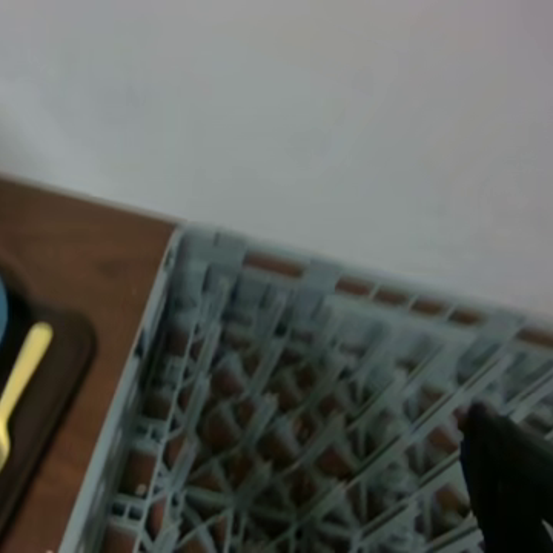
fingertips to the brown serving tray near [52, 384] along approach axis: 292 mm
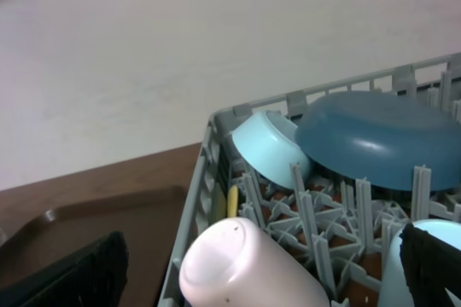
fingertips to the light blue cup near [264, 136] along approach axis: 238 mm
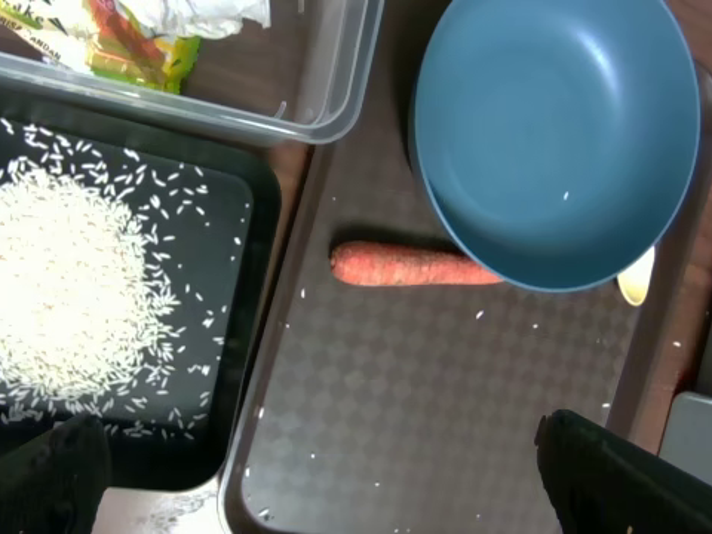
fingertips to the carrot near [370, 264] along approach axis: 188 mm
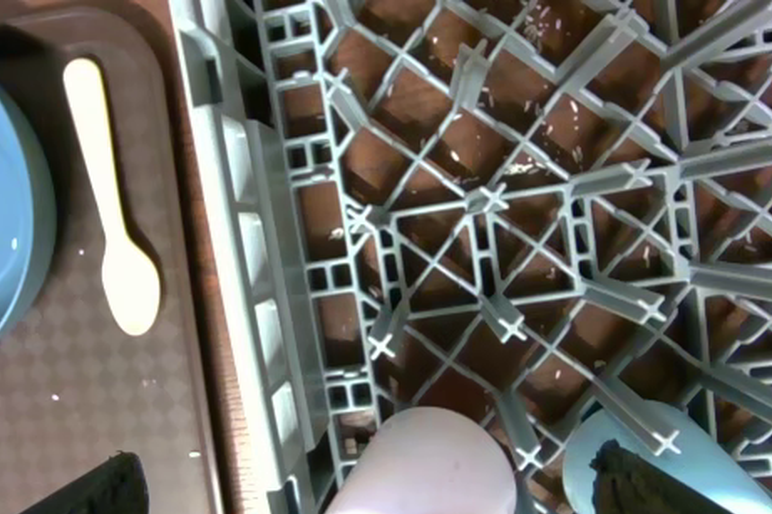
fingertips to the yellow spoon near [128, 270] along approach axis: 226 mm
